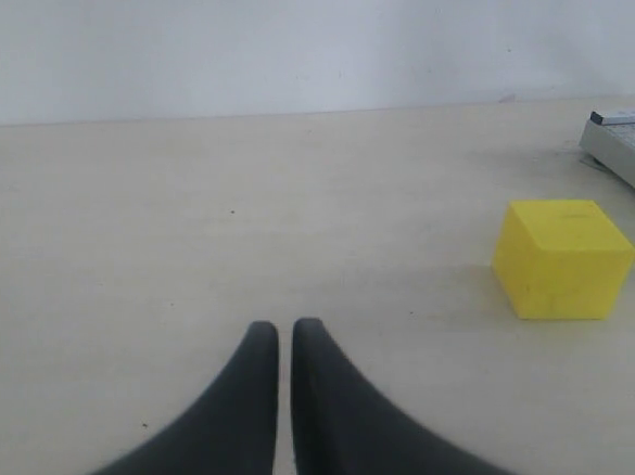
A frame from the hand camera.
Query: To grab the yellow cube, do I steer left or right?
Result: right
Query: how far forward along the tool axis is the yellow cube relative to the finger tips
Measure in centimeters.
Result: 21.6
